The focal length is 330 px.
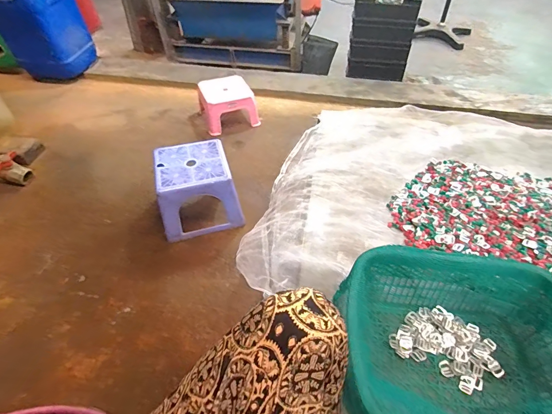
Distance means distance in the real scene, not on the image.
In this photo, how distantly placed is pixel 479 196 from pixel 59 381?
4.065 ft

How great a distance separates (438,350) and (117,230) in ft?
3.35

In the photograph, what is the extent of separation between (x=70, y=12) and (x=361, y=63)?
167.5 centimetres

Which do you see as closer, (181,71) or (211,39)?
(181,71)

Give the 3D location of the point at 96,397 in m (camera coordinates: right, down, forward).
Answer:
(-0.416, 0.450, 0.828)

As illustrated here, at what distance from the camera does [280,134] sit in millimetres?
1558

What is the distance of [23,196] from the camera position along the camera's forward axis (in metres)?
1.30

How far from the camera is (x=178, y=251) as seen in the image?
1.07 m

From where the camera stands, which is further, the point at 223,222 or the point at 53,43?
the point at 53,43

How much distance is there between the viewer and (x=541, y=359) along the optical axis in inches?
25.07

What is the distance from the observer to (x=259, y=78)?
1976mm

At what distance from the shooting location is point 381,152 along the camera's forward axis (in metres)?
1.17

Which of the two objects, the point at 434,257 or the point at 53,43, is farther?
the point at 53,43

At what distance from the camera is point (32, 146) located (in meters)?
1.49

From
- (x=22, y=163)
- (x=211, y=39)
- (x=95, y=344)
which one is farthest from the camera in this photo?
(x=211, y=39)

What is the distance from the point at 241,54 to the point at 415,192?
5.499 feet

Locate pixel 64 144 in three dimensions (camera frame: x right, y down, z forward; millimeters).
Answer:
(-897, -267, 1526)

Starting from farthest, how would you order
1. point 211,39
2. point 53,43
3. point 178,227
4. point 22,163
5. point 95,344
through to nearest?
1. point 211,39
2. point 53,43
3. point 22,163
4. point 178,227
5. point 95,344

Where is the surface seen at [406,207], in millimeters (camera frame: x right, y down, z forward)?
(414, 1, 995)

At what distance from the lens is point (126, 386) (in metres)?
0.85

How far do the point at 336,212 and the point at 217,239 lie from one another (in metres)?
0.41

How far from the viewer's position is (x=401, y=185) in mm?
1069

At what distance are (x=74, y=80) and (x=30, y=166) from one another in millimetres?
835
